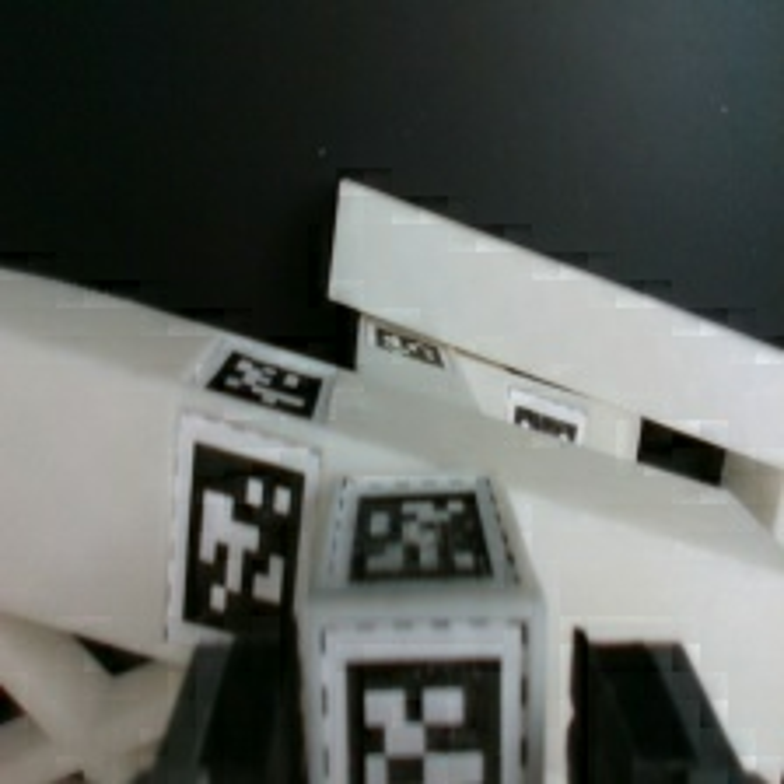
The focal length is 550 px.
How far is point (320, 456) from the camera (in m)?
0.101
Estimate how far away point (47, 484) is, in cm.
10.2
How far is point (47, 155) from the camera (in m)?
0.188
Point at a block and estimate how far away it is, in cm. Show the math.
Position in the image: (421, 656)
Opposite edges: (309, 630), (540, 630)
Size in pixels = 540 − 309 = 231 px
Physical size ≈ 2.9 cm
Depth = focal length × physical size ÷ size in pixels = 550 × 2.9 ÷ 231 = 6.9 cm
